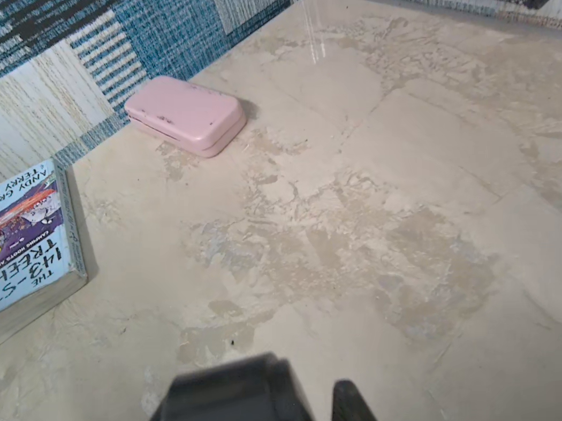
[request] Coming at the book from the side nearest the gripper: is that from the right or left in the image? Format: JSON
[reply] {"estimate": "right"}
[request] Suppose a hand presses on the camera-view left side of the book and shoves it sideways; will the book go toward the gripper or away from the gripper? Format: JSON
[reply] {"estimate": "toward the gripper"}
